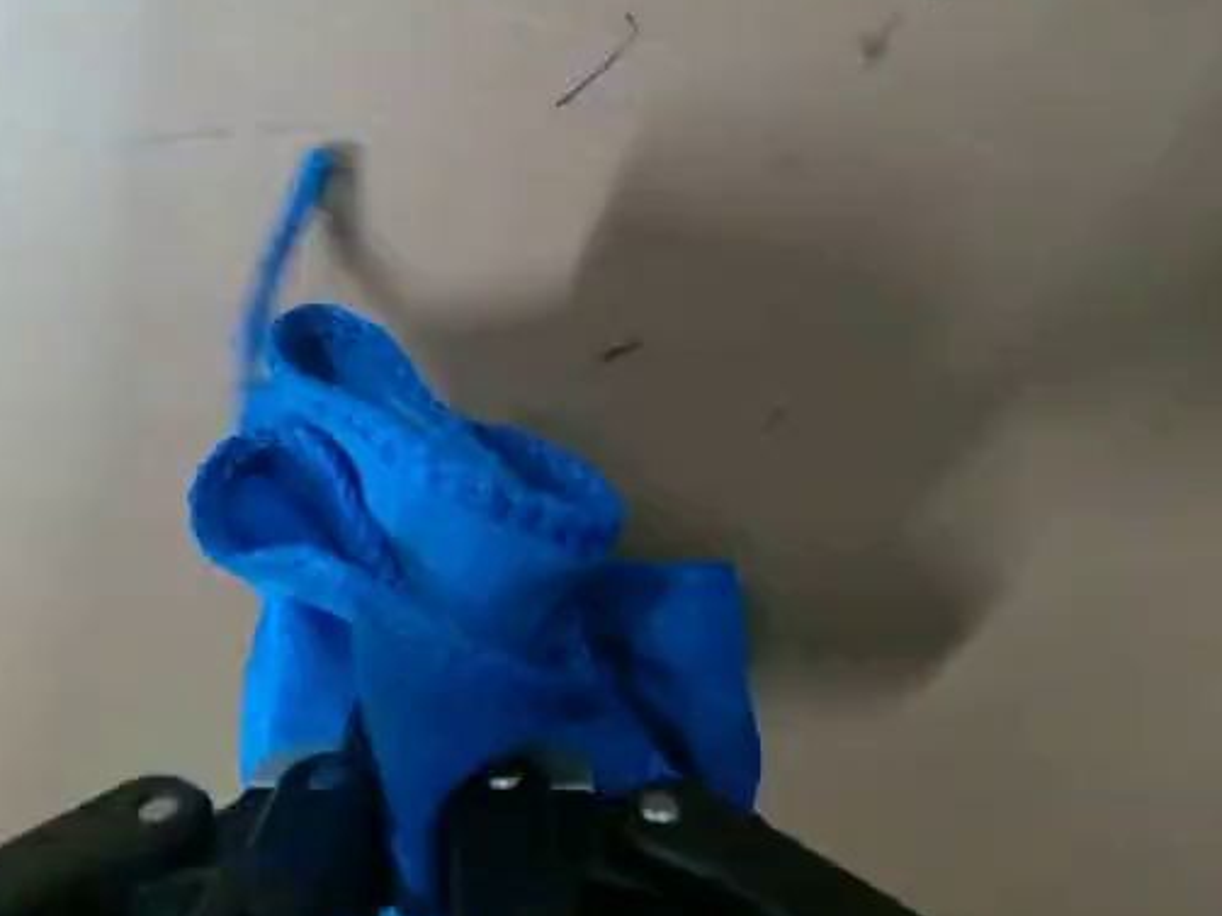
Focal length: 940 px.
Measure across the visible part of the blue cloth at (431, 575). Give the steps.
Actual size: about 7.1 cm
Edge pixels: (242, 760), (561, 450)
Size in pixels = sqrt((561 - 242)^2 + (760 - 450)^2) = 445 px
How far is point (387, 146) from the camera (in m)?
0.185
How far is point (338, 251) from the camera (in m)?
0.198
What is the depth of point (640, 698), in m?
0.160
